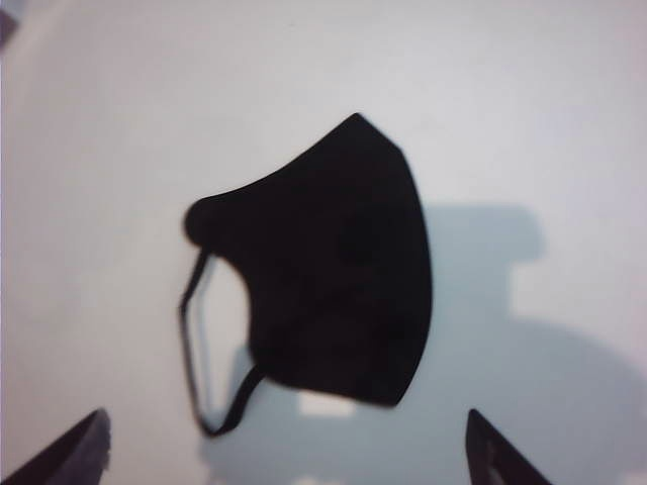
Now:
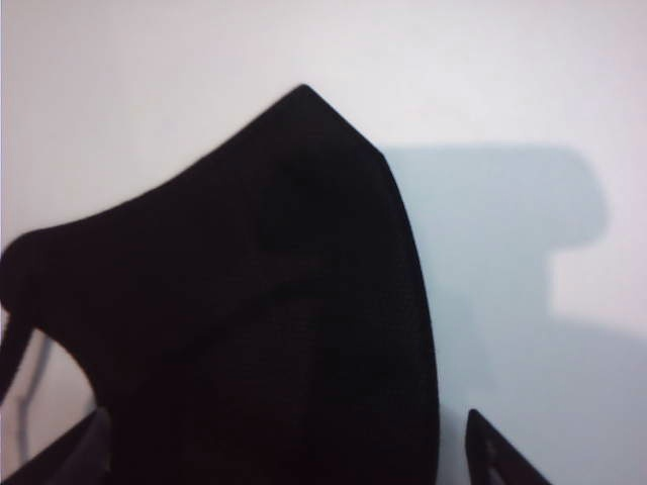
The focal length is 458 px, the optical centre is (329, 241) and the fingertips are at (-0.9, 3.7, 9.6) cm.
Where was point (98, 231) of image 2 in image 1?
[242, 197]
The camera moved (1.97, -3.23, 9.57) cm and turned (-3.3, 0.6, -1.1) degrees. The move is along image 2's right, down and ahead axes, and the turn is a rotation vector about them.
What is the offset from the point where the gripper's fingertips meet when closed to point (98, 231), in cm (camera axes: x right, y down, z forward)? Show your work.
Match in image 1: (242, 197)
Lens distortion: small
Corrected for the turn = (242, 197) rotated by (3.3, -0.6, 1.1) degrees = (237, 168)
Parallax in x = 237 - 98 = 139 px
Pixels from centre = 237 - 329 = -92 px
Depth = (focal length · move right - pixels from centre · move ahead) / parallax = (458 · 1.97 - (-92) · 9.57) / 139 = (902.26 - (-880.44)) / 139 = 1782.7 / 139 = 12.8 cm
Right of the camera = (x - centre x) · depth / focal length = (98 - 329) · 12.8 / 458 = -6.5 cm
Down from the camera = (y - centre y) · depth / focal length = (231 - 241) · 12.8 / 458 = -0.3 cm
Offset = (right, down, depth) - fingertips = (-6.5, -0.3, 12.8) - (-0.9, 3.7, 9.6) = (-5.6, -4.0, 3.2) cm
Would closing now pinch that exact spot? no
